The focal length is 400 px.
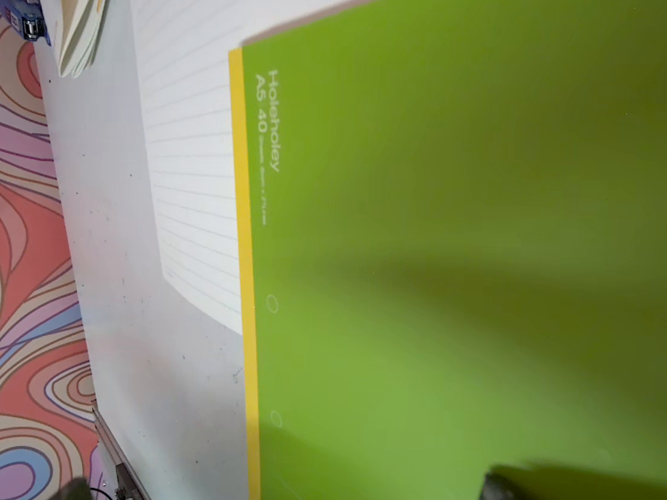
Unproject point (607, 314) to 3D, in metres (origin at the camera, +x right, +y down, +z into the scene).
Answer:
(0.050, 0.012, 0.080)

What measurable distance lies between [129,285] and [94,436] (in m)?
0.501

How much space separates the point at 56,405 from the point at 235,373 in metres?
0.640

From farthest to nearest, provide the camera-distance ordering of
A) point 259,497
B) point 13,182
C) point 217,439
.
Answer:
point 13,182 → point 217,439 → point 259,497

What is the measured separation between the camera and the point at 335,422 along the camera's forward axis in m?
0.139

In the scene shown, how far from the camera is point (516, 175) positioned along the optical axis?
0.284 ft

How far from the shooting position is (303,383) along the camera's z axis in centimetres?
15.0

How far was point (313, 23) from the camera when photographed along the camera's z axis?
0.393 feet

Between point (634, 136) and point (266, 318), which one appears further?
point (266, 318)

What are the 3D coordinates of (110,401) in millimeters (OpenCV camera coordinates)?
(-309, 196, 517)

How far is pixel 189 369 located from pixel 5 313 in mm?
551

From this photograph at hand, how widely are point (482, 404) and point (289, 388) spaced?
0.081 m

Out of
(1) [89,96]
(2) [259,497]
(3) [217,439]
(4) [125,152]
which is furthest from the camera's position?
(1) [89,96]

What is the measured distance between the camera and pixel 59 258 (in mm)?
646

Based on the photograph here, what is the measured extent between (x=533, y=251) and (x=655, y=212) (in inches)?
0.77

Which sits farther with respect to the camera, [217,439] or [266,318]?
[217,439]

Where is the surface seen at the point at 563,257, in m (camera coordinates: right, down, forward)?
(0.044, 0.002, 0.084)

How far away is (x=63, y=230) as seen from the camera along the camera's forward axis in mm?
650

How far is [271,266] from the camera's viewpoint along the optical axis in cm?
15.4

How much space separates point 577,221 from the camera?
8.1 cm

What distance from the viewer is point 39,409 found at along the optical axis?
0.625m

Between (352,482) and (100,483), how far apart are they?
0.771m

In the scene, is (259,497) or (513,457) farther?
(259,497)
